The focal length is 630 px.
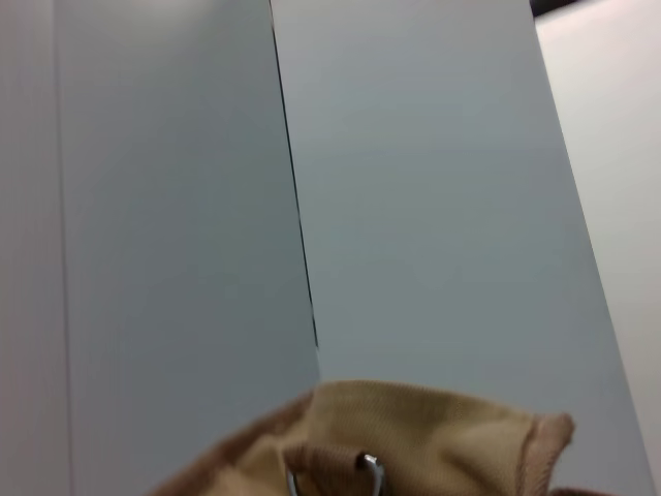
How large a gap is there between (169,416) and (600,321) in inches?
23.98

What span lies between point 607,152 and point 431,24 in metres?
0.321

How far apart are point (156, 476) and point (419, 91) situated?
637 mm

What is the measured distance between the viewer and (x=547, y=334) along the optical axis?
890 mm

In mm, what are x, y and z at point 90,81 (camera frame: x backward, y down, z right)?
(-585, -157, -215)

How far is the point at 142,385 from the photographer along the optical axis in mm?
593

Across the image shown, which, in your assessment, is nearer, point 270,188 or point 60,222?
point 60,222

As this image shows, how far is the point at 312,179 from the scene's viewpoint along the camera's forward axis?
0.923 metres

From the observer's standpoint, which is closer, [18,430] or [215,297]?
[18,430]

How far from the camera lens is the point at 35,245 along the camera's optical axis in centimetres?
52.3

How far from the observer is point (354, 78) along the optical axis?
3.032 feet

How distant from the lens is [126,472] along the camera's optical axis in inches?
22.09

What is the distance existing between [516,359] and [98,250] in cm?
58.5

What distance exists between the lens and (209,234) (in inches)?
28.12

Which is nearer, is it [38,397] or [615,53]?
[38,397]

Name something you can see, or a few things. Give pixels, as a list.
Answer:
- metal ring (378,479)

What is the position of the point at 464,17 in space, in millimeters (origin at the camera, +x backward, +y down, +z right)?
(-905, -334, 200)

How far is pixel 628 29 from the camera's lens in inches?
37.11
